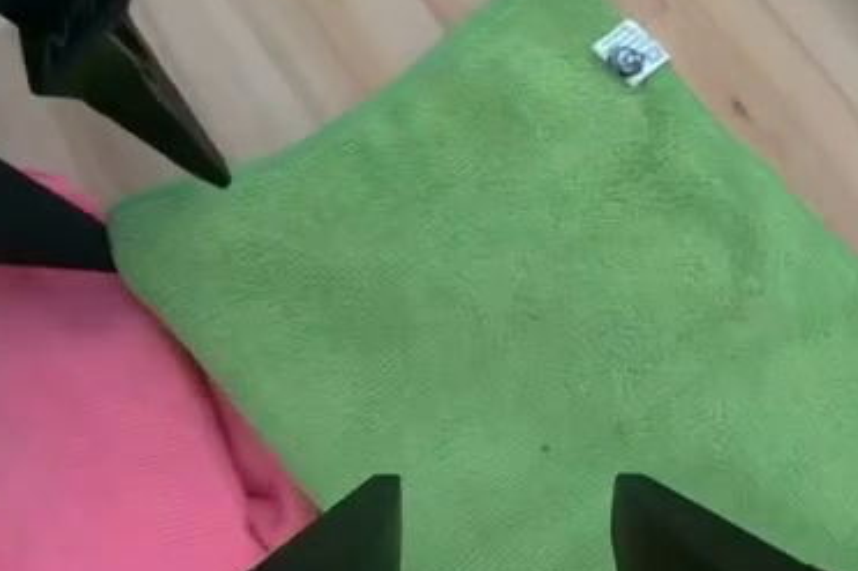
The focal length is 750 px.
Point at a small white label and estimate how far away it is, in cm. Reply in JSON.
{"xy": [630, 49], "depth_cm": 25.9}
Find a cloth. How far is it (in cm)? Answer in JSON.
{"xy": [86, 498], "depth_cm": 23.0}
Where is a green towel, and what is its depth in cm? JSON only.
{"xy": [512, 299], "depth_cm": 25.3}
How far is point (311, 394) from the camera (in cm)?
25.6
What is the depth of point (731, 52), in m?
0.257
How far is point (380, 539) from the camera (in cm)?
8.4
